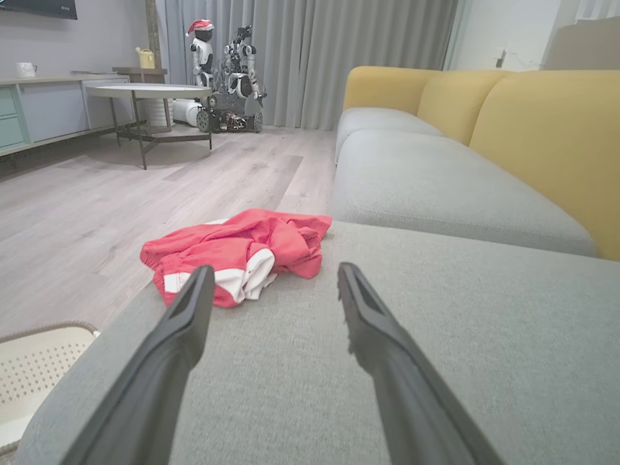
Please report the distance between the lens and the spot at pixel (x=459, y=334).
The camera is 1.1 ft from the spot at pixel (x=459, y=334).
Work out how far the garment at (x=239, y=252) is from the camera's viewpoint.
Somewhere near 1.2 ft.
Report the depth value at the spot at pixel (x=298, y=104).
That's 12.5 ft.
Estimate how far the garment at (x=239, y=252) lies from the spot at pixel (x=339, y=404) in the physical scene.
roughly 0.6 ft
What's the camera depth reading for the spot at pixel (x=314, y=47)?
Close to 11.7 ft.
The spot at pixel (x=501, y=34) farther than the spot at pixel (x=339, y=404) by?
I'd say 6.4 ft.
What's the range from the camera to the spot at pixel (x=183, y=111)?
It's about 11.2 ft away.
